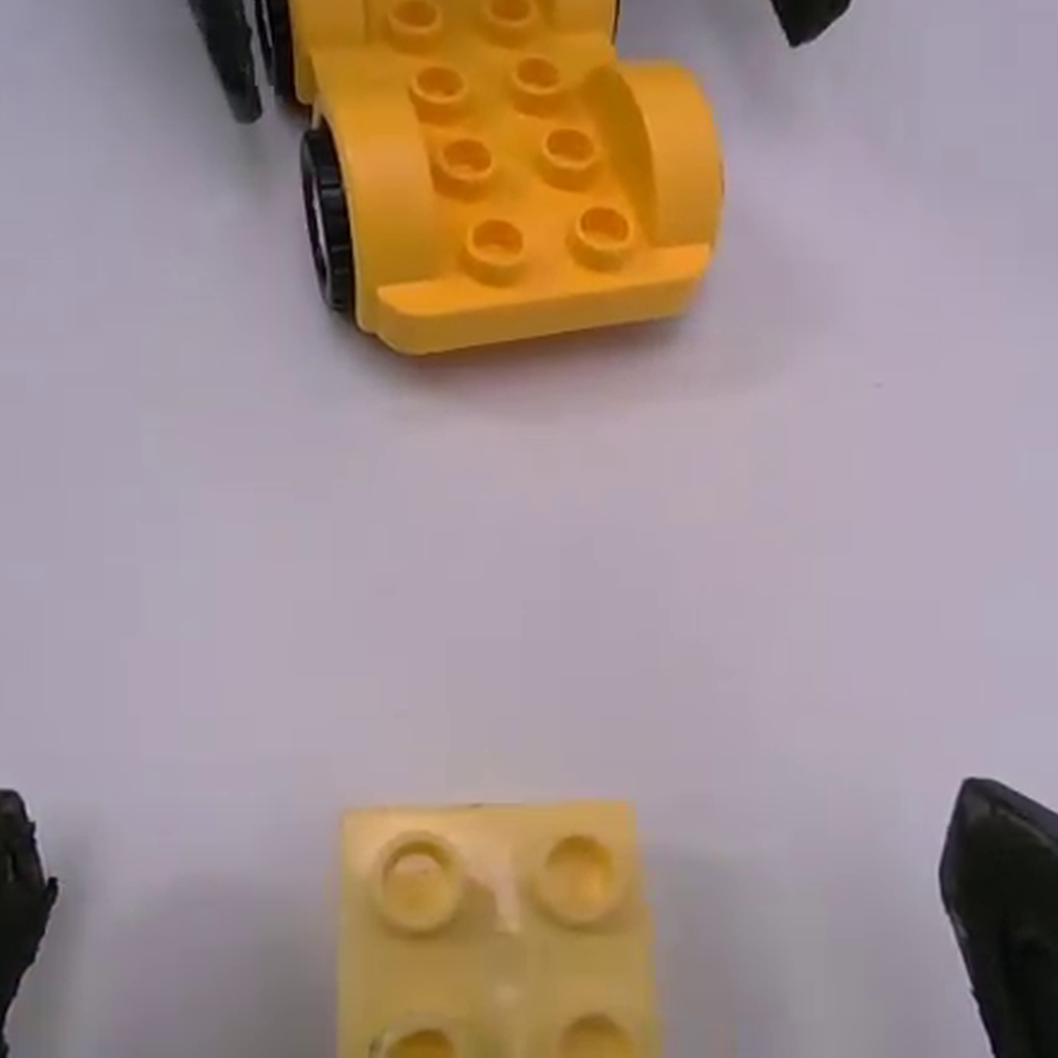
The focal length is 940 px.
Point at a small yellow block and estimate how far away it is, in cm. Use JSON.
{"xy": [496, 928], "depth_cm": 9.3}
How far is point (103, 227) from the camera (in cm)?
15.3
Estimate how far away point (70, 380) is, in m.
0.139
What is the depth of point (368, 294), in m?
0.131
